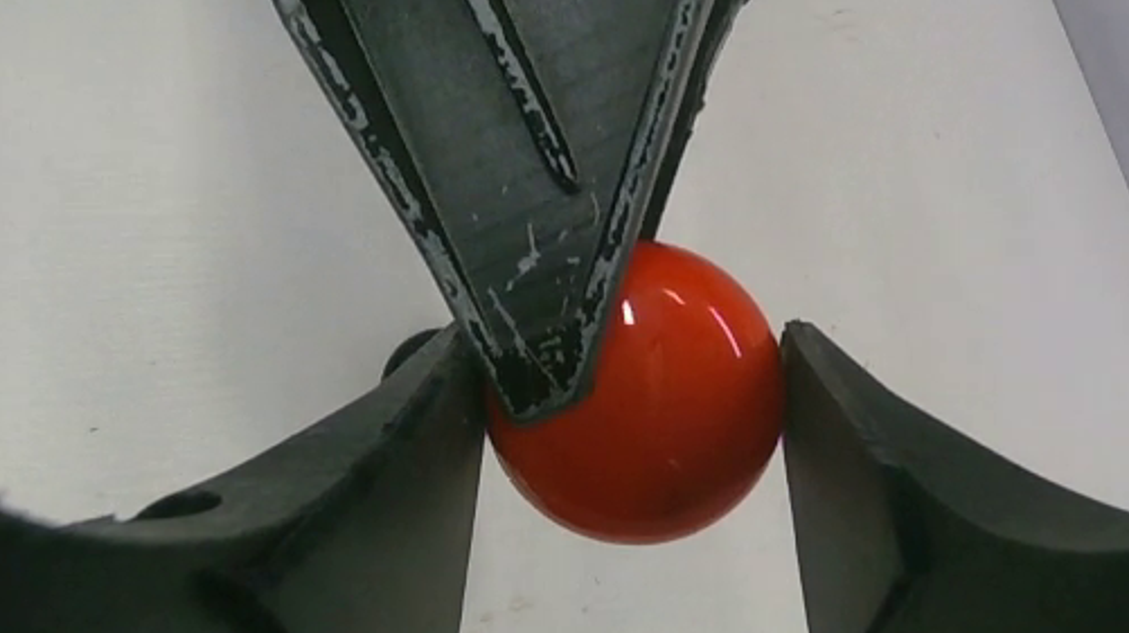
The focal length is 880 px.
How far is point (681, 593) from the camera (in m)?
0.37
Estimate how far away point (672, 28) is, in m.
0.12
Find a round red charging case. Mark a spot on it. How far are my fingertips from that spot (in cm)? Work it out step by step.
Where the fingertips would meet: pixel (637, 340), depth ≈ 14.9 cm
Round red charging case: pixel (665, 411), depth ≈ 13.2 cm
Ahead = object depth - fingertip depth = 13.2 - 14.9 = -1.7 cm
Right of the fingertips ≈ 0.4 cm
Down from the fingertips ≈ 0.9 cm
Straight-line distance = sqrt(ahead^2 + right^2 + down^2) = sqrt((-1.7)^2 + 0.4^2 + 0.9^2) = 2.0 cm
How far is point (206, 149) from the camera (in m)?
0.35
